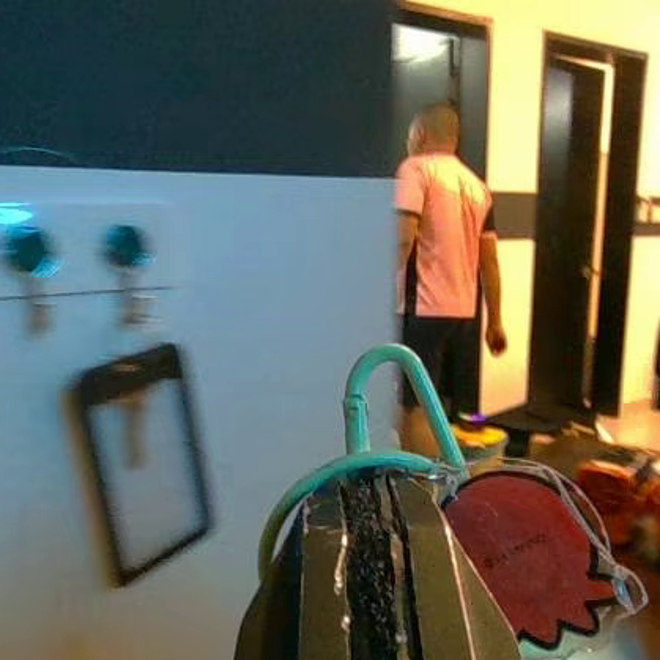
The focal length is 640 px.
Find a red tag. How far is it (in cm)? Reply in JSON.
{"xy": [533, 555], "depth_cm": 10.6}
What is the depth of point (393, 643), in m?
0.069
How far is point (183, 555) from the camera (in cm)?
34.1
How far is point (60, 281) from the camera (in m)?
0.278
